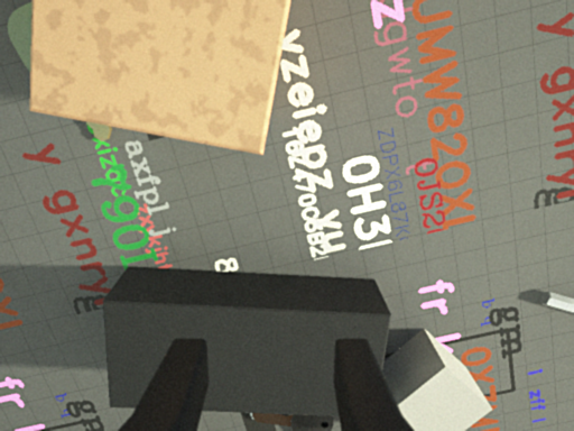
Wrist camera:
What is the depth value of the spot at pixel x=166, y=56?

93 mm

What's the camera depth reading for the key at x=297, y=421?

227 mm

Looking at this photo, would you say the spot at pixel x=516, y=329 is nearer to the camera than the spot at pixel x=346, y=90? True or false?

False

